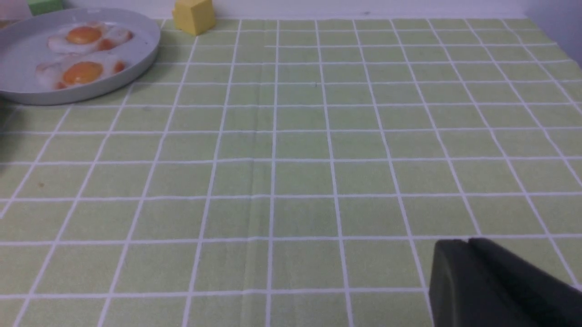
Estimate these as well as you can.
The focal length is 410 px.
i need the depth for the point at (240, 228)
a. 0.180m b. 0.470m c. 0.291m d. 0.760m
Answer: c
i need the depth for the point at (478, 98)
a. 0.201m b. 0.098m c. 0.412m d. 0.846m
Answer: c
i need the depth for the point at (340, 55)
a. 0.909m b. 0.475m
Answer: b
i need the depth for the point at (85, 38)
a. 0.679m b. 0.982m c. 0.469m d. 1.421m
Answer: c
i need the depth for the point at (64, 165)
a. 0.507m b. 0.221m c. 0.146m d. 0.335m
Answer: d
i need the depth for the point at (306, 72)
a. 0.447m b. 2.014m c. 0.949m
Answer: a
